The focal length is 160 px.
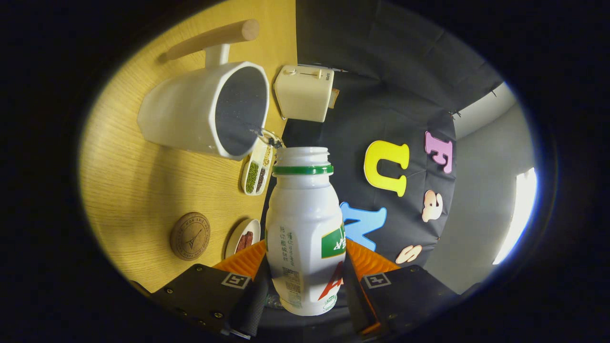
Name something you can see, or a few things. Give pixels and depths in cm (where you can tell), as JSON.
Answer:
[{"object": "thin clear stream", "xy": [267, 136]}, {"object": "round wooden coaster", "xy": [190, 236], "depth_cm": 16.5}, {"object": "white plastic bottle", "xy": [305, 224], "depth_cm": 8.5}, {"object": "wooden table", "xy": [128, 190]}, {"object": "white cup", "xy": [200, 109]}, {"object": "narrow divided dish", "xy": [257, 171], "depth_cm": 37.4}]

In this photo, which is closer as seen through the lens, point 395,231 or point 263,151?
point 263,151

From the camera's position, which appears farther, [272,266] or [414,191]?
[414,191]

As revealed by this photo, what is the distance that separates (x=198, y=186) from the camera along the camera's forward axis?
19.3cm

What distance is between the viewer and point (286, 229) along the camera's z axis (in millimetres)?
86

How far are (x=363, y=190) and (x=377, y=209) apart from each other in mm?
139

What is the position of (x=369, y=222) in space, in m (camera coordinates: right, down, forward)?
(0.310, 0.257, 0.718)

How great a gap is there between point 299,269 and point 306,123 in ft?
2.513

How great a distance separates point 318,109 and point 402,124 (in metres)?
0.634

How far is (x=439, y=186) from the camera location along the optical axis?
0.745 meters

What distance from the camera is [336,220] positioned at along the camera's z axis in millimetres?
94

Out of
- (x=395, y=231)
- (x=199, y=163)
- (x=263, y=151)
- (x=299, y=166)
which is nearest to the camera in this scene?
(x=299, y=166)

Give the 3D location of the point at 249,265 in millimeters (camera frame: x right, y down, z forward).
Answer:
(-41, 71, 89)

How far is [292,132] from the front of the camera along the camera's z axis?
74.3cm

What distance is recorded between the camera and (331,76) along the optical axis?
341 millimetres

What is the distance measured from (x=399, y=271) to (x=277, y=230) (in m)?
0.083

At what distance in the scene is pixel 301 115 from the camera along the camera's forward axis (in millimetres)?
496

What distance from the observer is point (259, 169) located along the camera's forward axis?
1.272ft
